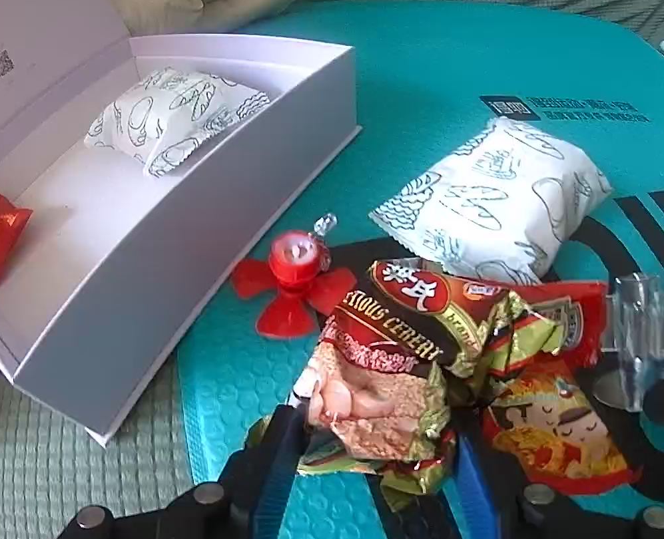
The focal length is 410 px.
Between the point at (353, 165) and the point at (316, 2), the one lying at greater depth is the point at (316, 2).
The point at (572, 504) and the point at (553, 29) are 56.6cm apart.
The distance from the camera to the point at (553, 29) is 41.7cm.
